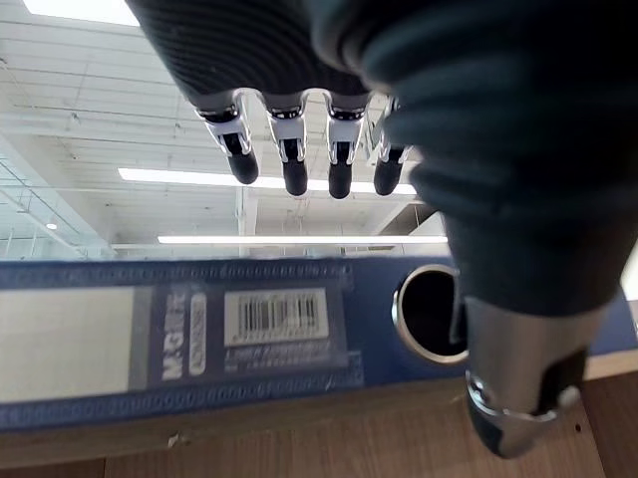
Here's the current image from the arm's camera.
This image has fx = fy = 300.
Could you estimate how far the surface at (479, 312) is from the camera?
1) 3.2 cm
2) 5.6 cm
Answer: 2
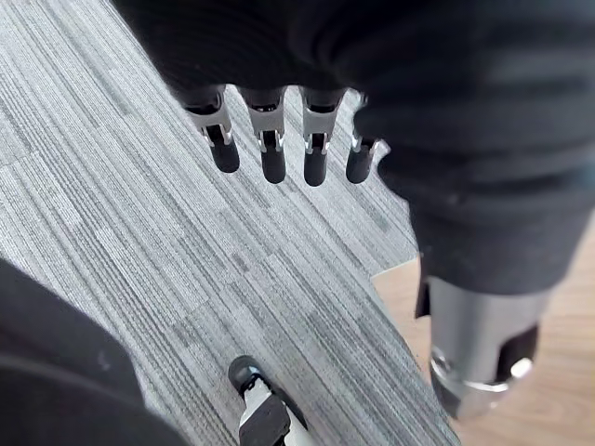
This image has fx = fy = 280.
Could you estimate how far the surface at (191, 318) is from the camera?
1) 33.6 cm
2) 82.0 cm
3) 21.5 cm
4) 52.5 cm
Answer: 4
